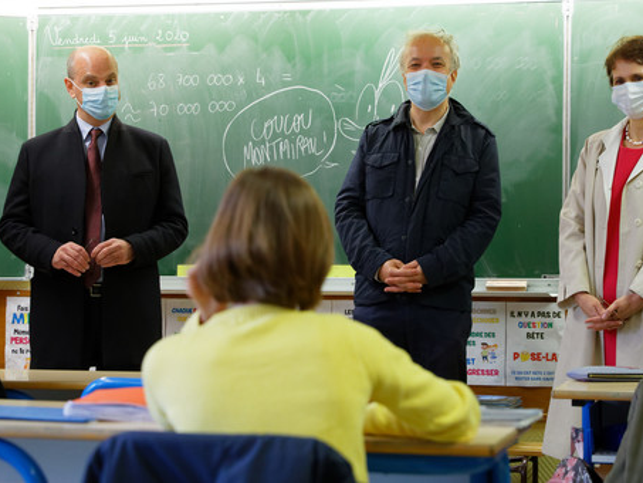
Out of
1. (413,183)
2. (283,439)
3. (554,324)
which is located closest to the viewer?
(283,439)

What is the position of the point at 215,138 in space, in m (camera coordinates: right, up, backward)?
(-0.52, 0.51, -5.00)

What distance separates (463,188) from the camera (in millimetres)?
3550

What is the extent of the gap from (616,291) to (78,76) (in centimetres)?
219

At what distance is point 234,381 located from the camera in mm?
1582

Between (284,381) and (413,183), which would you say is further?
(413,183)

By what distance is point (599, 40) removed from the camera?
4.66m

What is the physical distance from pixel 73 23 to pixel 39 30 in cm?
18

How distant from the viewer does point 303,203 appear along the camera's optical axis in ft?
5.46

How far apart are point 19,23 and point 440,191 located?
105 inches

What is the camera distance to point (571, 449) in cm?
367

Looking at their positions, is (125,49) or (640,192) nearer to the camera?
(640,192)

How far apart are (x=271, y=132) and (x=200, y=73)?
0.47 meters

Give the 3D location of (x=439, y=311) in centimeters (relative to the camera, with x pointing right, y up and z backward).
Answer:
(40, -24, -345)

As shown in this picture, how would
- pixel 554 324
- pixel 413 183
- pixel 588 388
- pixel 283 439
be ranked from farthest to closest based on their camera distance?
pixel 554 324, pixel 413 183, pixel 588 388, pixel 283 439

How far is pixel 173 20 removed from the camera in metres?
5.05

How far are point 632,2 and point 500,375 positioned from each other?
6.04 feet

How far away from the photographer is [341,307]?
16.0ft

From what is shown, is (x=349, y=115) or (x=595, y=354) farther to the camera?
(x=349, y=115)

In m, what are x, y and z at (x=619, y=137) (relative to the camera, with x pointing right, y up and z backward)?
(1.16, 0.41, -3.94)

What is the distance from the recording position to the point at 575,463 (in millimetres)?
2698

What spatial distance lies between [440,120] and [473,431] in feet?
6.93

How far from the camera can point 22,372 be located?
3.22 m
